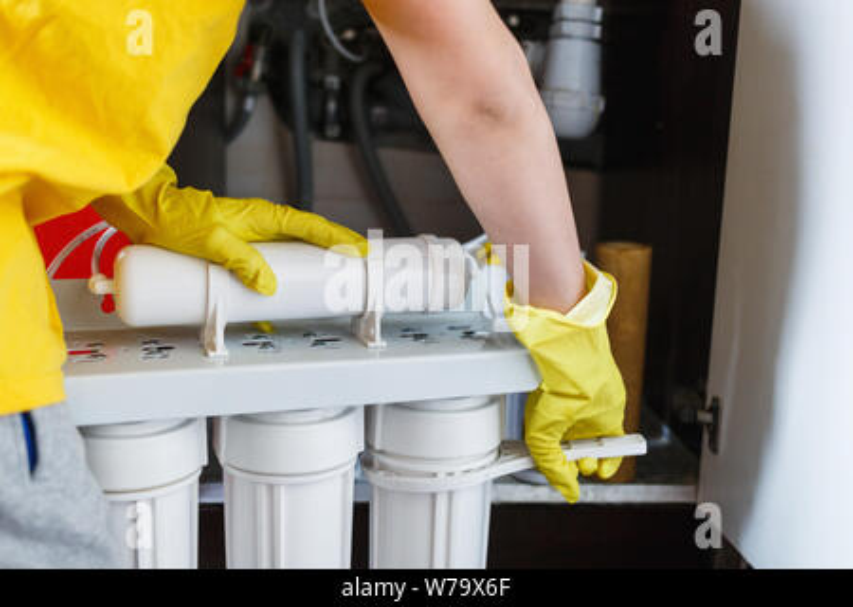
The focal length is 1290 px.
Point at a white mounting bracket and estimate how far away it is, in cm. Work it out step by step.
Location: (215, 313)
Edge pixels: (215, 357), (217, 264)
Size in pixels = sqrt((217 - 215)^2 + (357 - 264)^2) = 93 px
True size: about 7.0 cm
Depth = focal length * true size / size in pixels = 1290 * 7.0 / 93 = 97.1 cm
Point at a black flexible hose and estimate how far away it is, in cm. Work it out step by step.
Location: (300, 120)
Edge pixels: (296, 29), (306, 209)
Size in pixels = sqrt((306 - 296)^2 + (209 - 29)^2) = 180 px
True size: about 22.2 cm
Depth = focal length * true size / size in pixels = 1290 * 22.2 / 180 = 159.1 cm
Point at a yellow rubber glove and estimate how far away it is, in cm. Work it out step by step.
Location: (218, 226)
Edge pixels: (93, 205), (366, 251)
Size in pixels = sqrt((366 - 93)^2 + (251 - 205)^2) = 277 px
True size: about 20.9 cm
Depth = focal length * true size / size in pixels = 1290 * 20.9 / 277 = 97.3 cm
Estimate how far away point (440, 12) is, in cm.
87.4
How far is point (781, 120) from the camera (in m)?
1.116
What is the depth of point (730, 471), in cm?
122.2
